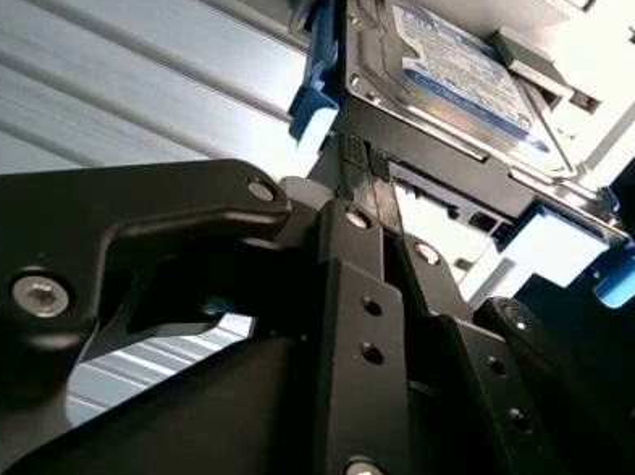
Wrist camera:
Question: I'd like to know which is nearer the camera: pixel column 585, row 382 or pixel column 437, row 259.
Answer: pixel column 585, row 382

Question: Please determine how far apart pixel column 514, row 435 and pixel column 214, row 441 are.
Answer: 1.5 inches

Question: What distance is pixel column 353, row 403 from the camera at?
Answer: 3.0 inches

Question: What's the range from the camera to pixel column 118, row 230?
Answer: 3.4 inches

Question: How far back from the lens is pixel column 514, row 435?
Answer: 3.3 inches

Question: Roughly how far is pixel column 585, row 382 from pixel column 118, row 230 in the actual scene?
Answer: 3.2 inches

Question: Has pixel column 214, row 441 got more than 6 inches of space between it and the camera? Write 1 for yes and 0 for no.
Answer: 0

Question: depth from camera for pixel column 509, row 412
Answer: 3.4 inches

